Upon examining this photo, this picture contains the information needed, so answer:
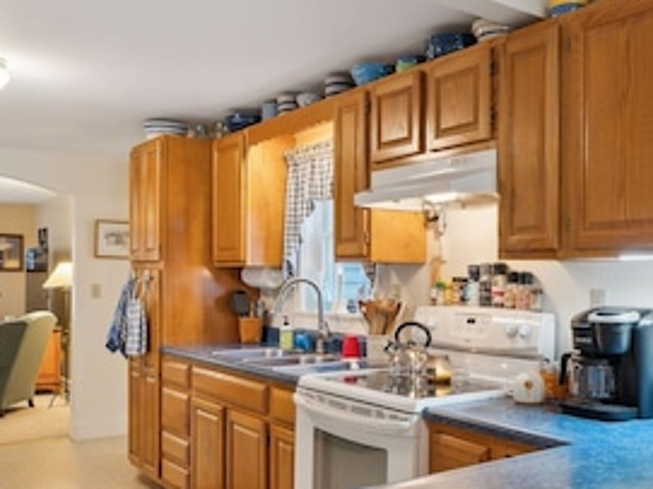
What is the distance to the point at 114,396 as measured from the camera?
20.2 ft

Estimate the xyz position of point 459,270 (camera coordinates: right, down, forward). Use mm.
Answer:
(585, 116, 3086)

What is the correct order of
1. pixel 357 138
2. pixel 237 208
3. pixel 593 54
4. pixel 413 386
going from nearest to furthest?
pixel 593 54, pixel 413 386, pixel 357 138, pixel 237 208

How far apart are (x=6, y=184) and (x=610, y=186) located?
7.85m

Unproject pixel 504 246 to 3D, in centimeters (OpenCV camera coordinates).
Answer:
(63, 1, 246)

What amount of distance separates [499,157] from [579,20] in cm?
52

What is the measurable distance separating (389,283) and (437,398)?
118cm

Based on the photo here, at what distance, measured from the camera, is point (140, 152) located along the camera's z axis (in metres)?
4.92

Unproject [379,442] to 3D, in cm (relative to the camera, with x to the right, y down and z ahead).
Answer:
(18, 66, 237)

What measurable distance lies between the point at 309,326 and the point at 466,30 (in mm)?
1975

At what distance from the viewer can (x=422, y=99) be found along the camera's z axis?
9.34 ft

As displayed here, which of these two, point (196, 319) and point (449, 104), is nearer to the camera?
point (449, 104)

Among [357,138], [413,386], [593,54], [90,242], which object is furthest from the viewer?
[90,242]

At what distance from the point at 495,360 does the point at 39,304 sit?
8463 millimetres

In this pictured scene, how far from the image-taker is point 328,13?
2806mm

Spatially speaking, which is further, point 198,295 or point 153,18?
point 198,295

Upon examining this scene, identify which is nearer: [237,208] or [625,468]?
[625,468]

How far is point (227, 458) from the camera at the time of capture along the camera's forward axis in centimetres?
356

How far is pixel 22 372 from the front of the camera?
7.18 metres

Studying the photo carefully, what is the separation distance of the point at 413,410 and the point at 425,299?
1.03 metres

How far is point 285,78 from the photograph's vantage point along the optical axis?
3.73 m

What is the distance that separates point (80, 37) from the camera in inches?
127

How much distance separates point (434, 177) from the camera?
2.67 meters
